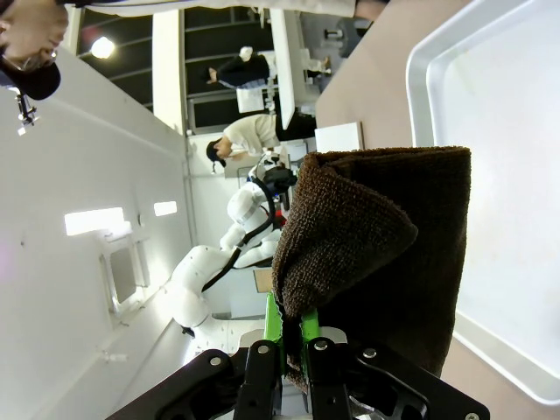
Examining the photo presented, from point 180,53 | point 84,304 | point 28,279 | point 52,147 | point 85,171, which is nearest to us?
point 28,279

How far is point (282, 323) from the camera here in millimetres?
127

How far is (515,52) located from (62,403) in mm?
2544

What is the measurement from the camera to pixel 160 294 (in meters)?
3.85

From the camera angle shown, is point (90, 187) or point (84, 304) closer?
point (84, 304)

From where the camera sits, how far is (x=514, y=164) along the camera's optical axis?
9.43 inches

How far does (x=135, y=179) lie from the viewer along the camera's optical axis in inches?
141.30

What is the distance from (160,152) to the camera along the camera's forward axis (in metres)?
4.62

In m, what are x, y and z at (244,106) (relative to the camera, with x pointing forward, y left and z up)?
(5.209, 0.607, 1.883)

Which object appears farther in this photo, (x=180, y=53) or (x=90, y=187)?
(x=180, y=53)

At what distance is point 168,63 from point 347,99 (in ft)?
18.30

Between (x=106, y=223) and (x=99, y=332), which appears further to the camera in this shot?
(x=106, y=223)

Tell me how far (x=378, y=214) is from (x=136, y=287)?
3.58m

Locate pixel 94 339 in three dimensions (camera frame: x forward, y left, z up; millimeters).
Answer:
(2173, 1514, -1005)

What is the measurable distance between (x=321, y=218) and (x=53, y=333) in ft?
7.65

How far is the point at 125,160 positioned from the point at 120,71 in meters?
3.00

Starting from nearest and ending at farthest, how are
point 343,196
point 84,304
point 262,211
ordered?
point 343,196, point 262,211, point 84,304

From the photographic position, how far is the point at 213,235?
553.4 centimetres

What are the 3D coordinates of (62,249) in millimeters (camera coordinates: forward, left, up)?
(1985, 1618, -245)

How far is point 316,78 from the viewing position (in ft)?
14.66

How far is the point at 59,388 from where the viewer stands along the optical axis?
1.54m

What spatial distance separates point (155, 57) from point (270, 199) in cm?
552.4

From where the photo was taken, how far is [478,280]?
1.034 feet
